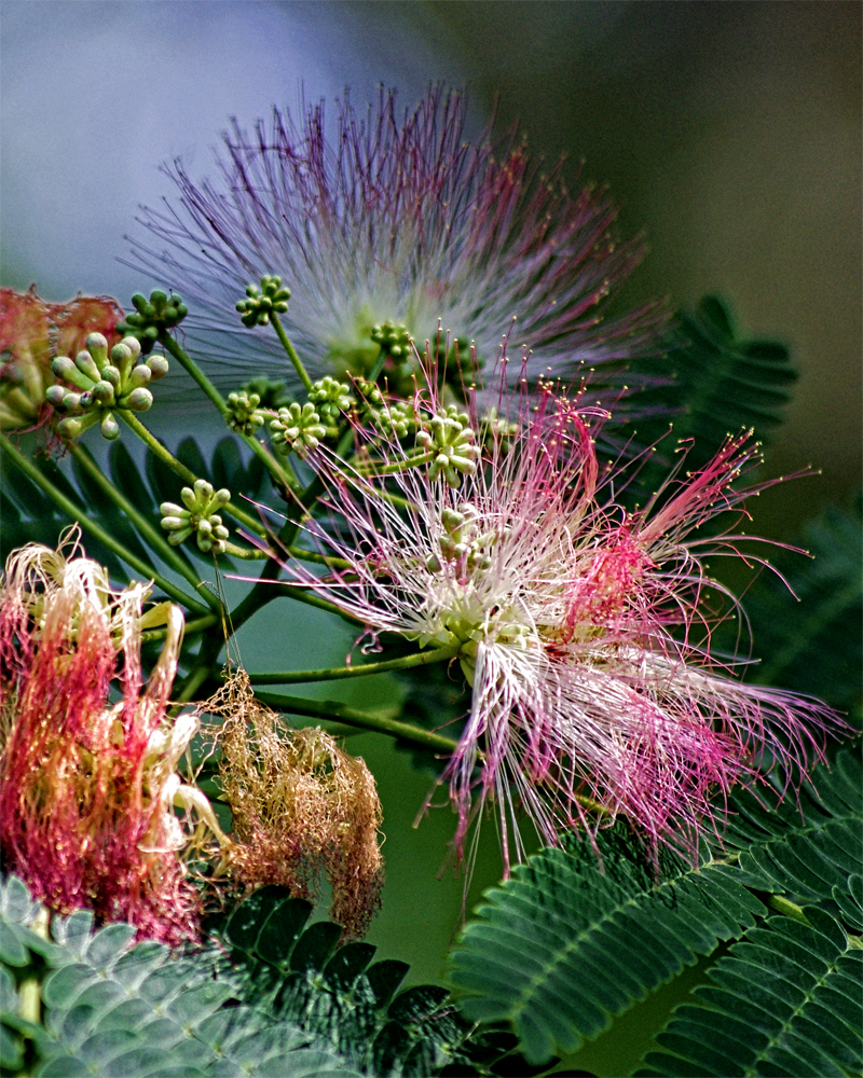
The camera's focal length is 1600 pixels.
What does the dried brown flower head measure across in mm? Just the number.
19
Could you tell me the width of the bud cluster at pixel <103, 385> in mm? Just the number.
15
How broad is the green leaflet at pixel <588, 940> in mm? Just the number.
20
